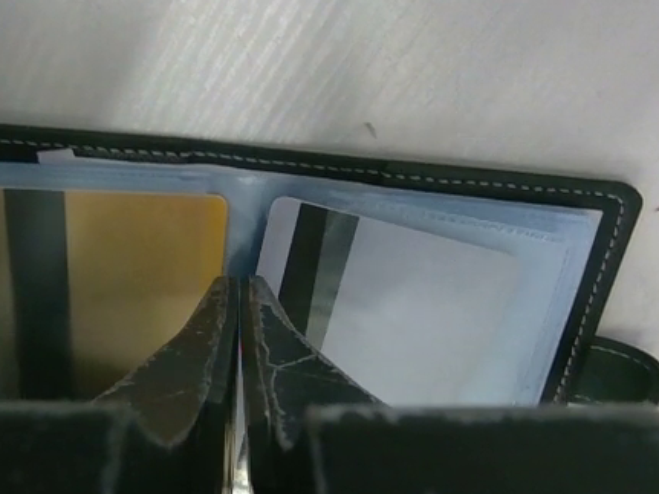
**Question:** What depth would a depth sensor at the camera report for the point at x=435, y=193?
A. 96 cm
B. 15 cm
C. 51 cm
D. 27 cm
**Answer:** B

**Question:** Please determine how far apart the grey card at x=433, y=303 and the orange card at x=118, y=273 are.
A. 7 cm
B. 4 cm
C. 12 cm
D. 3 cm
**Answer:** A

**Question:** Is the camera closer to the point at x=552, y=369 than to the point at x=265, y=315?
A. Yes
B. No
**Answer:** B

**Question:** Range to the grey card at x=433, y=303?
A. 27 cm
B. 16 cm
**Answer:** B

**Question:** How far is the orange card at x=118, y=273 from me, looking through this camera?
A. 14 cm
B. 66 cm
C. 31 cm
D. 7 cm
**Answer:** A

